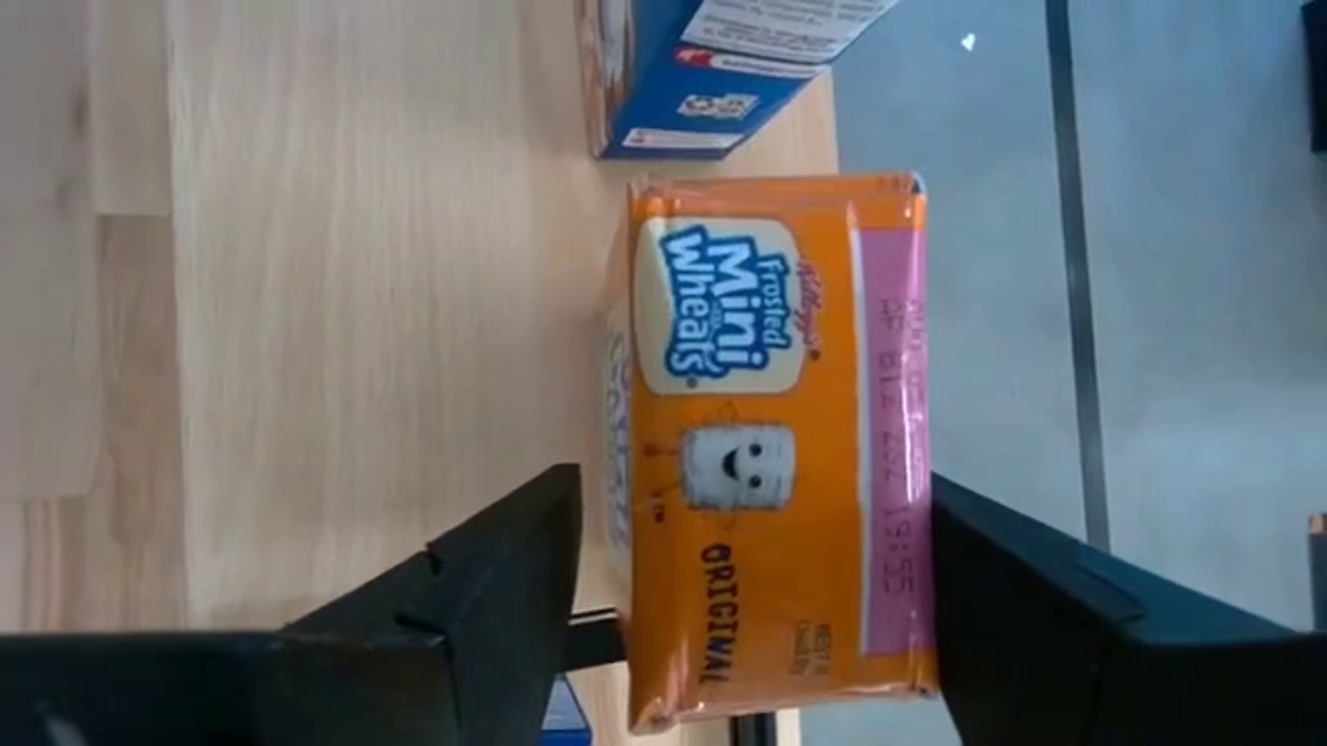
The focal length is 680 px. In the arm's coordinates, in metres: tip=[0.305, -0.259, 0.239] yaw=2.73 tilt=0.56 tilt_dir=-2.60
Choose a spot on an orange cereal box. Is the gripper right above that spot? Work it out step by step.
Orange cereal box: at (768, 467)
Where the gripper would land: (741, 488)
Error right in the picture ≈ -0.008 m, after correcting for the viewing angle (in raw pixels, the point is right of the landing spot)
Error up in the picture ≈ 0.005 m
Picture right, in the arm's axes = (cos(yaw), sin(yaw)) = (cos(2.73), sin(2.73)) = (-0.916, 0.400)
Picture up, in the arm's axes = (-sin(yaw), cos(yaw)) = (-0.400, -0.916)
Move = error right × picture right + error up × picture up = -0.008 × (-0.916, 0.400) + 0.005 × (-0.400, -0.916) = (0.005, -0.008) m
Target = tip + move = (0.305, -0.259) + (0.005, -0.008) = (0.310, -0.267) m
Distance to move = √(0.005² + (-0.008)²) = 0.009 m
Lined up (within 0.02 m)? 0.009 < 0.02, so yes
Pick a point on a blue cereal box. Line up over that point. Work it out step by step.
Blue cereal box: at (697, 65)
Where the gripper would land: (741, 488)
Error right in the picture ≈ 0.004 m
Error up in the picture ≈ 0.088 m
Picture right, in the arm's axes = (cos(yaw), sin(yaw)) = (cos(2.73), sin(2.73)) = (-0.916, 0.400)
Picture up, in the arm's axes = (-sin(yaw), cos(yaw)) = (-0.400, -0.916)
Move = error right × picture right + error up × picture up = 0.004 × (-0.916, 0.400) + 0.088 × (-0.400, -0.916) = (-0.039, -0.079) m
Target = tip + move = (0.305, -0.259) + (-0.039, -0.079) = (0.266, -0.338) m
Distance to move = √((-0.039)² + (-0.079)²) = 0.088 m
Lined up to begin with (within 0.02 m)? 0.088 ≥ 0.02, so no
